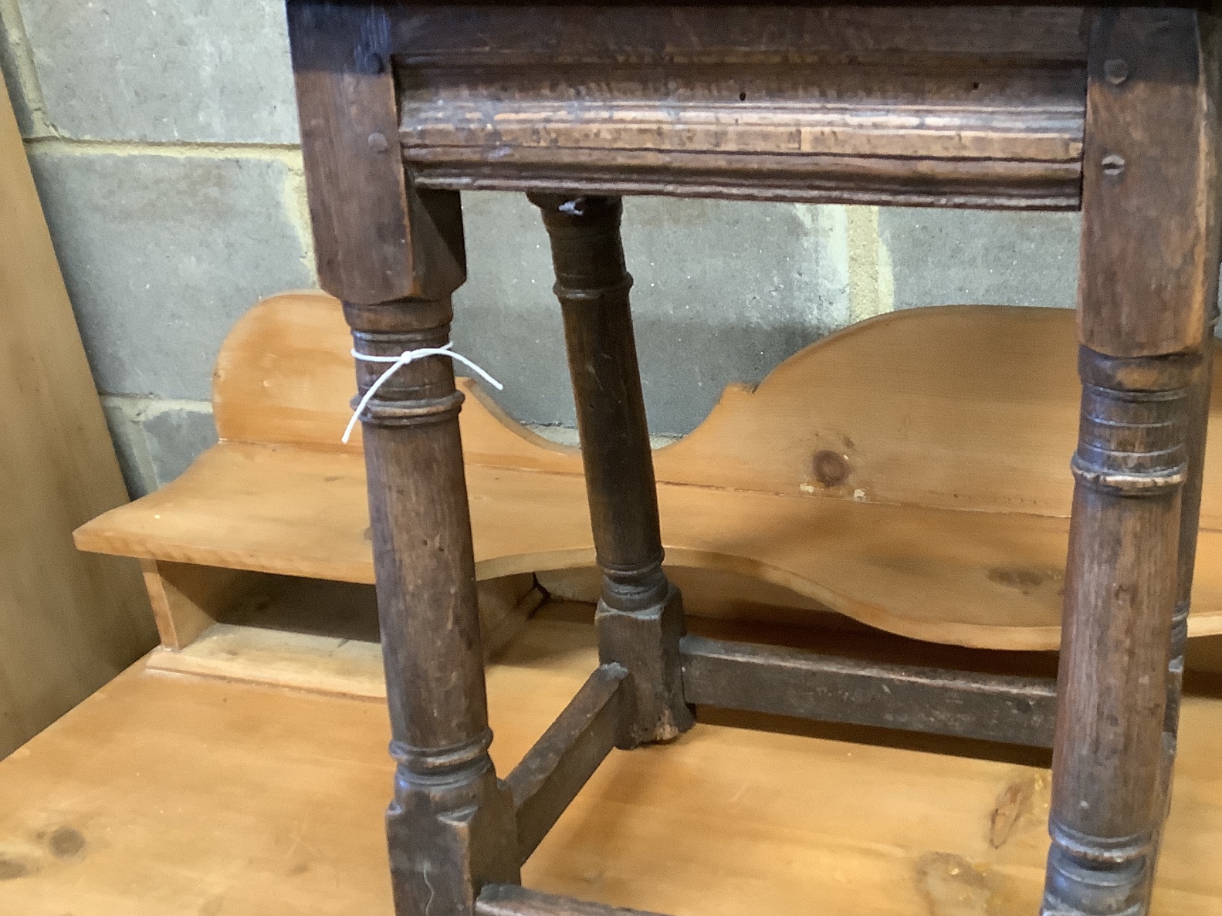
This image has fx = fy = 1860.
the dark carved wood panel @ (746, 97) length estimate: 11.3 inches
